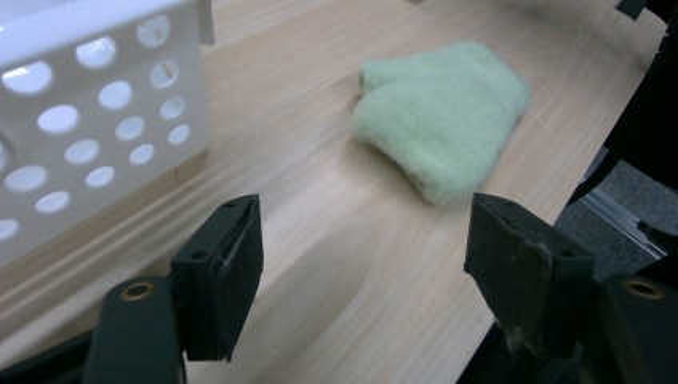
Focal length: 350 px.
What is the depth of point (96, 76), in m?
0.087
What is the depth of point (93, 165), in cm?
10.9
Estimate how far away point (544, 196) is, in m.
0.185
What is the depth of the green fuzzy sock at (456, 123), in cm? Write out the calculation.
Actual size ≈ 7.5 cm
Opposite edges: (385, 61), (496, 158)
Size in the image = sqrt((496 - 385)^2 + (158 - 61)^2) = 147 px
Depth = focal length * actual size / size in the image = 350 * 7.5 / 147 = 17.9 cm
